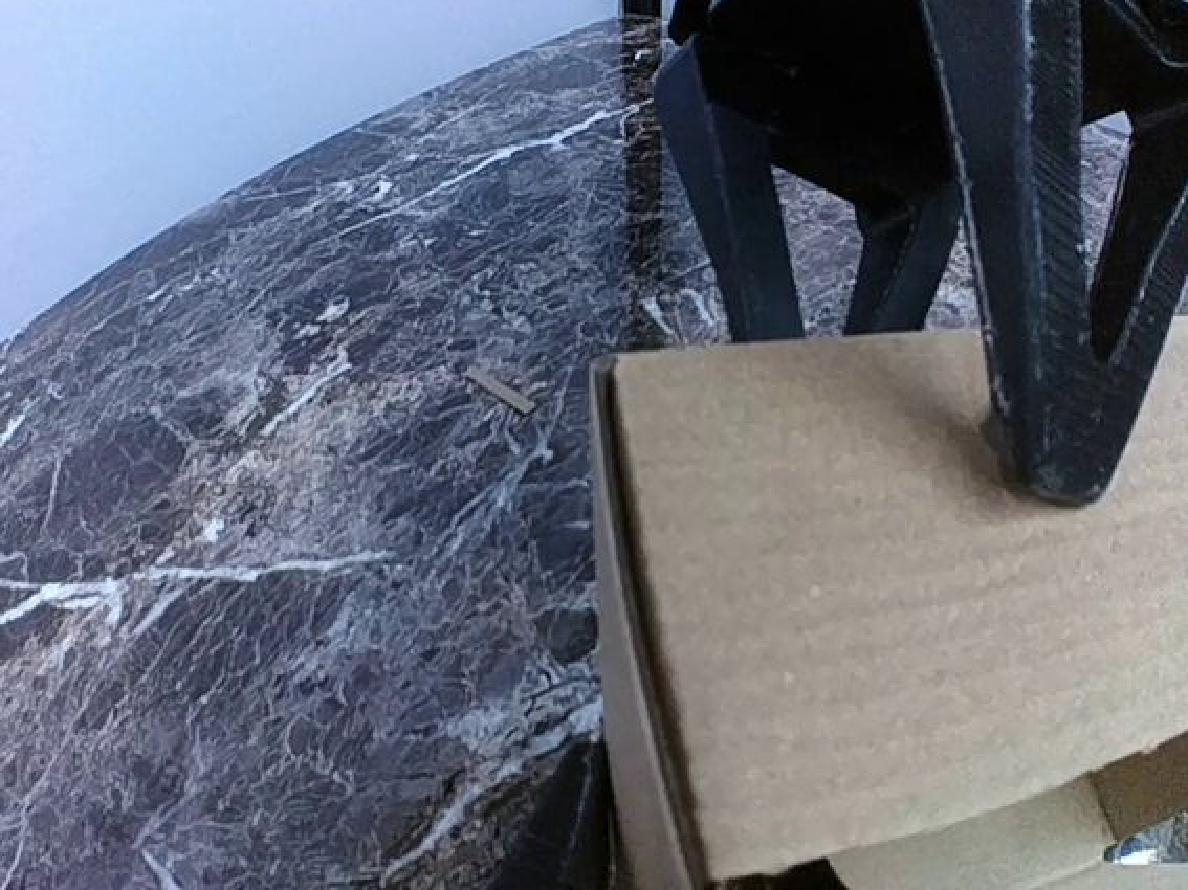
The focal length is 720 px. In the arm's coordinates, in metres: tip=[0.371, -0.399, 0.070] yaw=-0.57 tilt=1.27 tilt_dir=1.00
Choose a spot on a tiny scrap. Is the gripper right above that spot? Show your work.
Tiny scrap: at (499, 390)
Spot straight below the gripper: (670, 771)
Gap right in the picture ≈ -0.053 m
Gap up in the picture ≈ 0.140 m
Picture right, in the arm's axes = (cos(yaw), sin(yaw)) = (cos(-0.57), sin(-0.57)) = (0.842, -0.540)
Picture up, in the arm's axes = (-sin(yaw), cos(yaw)) = (0.540, 0.842)
Move = gap right * picture right + gap up * picture up = -0.053 * (0.842, -0.540) + 0.140 * (0.540, 0.842) = (0.031, 0.147) m
Target = tip + move = (0.371, -0.399) + (0.031, 0.147) = (0.402, -0.252) m
Distance to move = sqrt(0.031^2 + 0.147^2) = 0.150 m
Lined up (within 0.02 m)? 0.150 >= 0.02, so no
